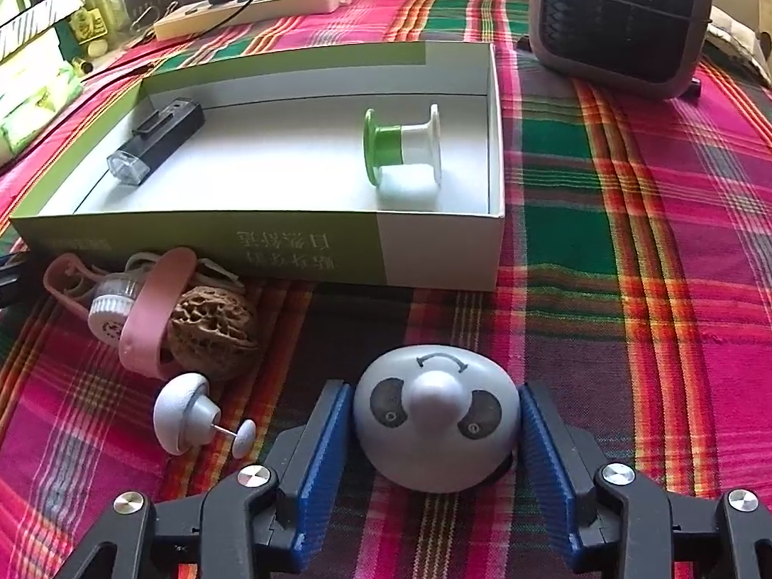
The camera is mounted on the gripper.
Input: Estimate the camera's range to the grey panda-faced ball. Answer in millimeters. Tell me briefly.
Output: It's about 103 millimetres away.
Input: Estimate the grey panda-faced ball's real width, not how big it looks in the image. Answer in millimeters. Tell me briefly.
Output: Around 43 millimetres across.
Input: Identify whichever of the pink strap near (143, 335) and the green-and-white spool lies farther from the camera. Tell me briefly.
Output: The green-and-white spool is the more distant one.
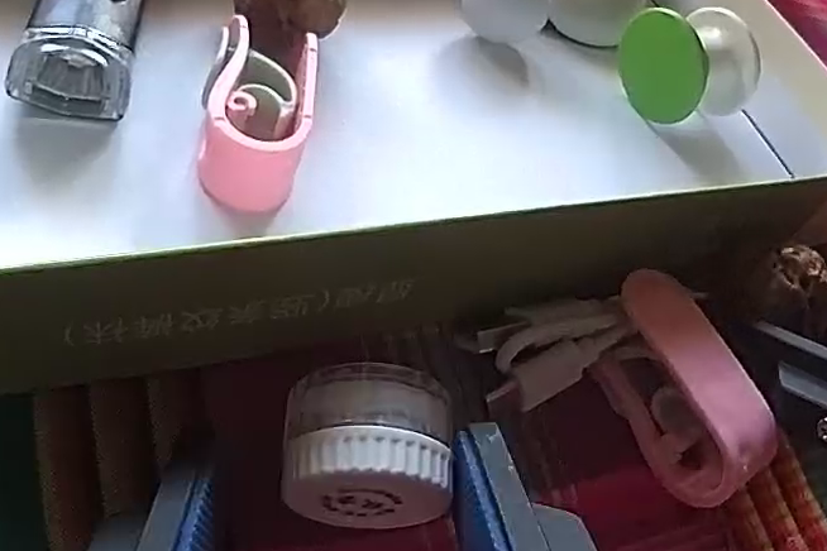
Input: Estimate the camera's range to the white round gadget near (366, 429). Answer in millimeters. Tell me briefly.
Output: It's about 111 millimetres away.
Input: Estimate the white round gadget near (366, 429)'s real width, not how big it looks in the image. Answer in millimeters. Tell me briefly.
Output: Around 24 millimetres across.
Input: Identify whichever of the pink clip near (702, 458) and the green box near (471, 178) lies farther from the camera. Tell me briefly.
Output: The green box is the more distant one.
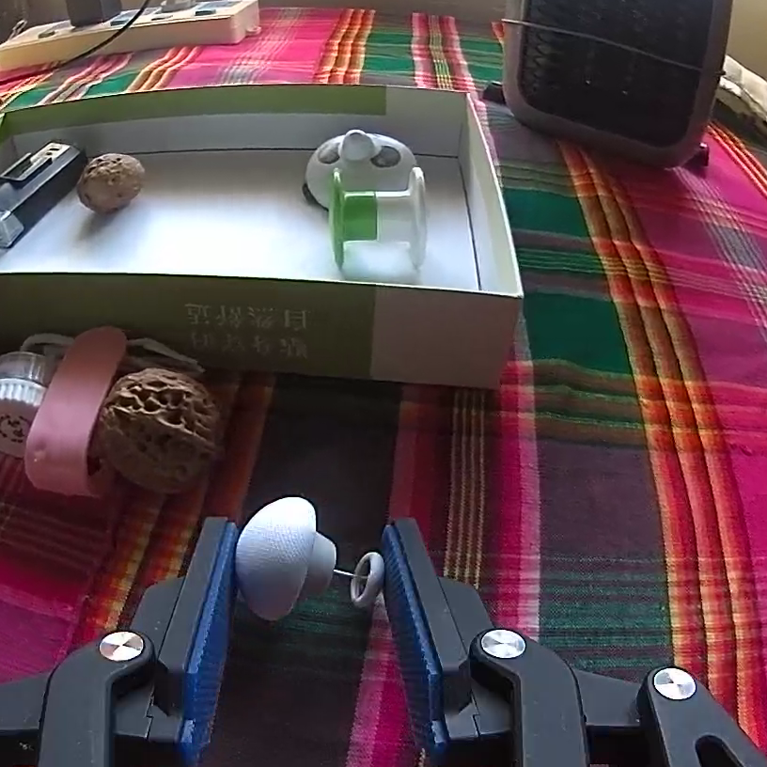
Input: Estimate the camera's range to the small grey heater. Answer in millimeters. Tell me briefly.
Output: It's about 200 millimetres away.
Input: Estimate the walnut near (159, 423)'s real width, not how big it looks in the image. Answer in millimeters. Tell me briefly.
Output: Around 28 millimetres across.
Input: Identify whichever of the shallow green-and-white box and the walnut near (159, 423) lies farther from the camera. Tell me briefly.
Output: The shallow green-and-white box is the more distant one.
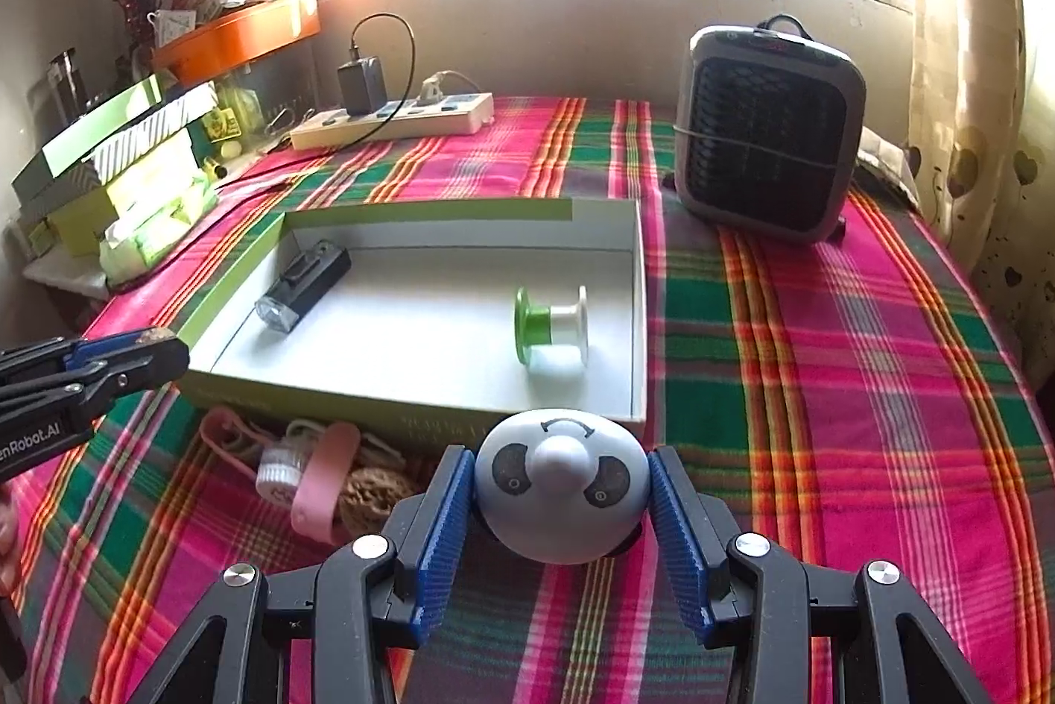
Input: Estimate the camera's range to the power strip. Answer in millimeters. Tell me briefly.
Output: It's about 419 millimetres away.
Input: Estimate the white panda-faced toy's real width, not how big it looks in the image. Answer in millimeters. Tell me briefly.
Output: Around 43 millimetres across.
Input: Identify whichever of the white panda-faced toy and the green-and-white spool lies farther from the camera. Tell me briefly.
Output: The green-and-white spool is the more distant one.
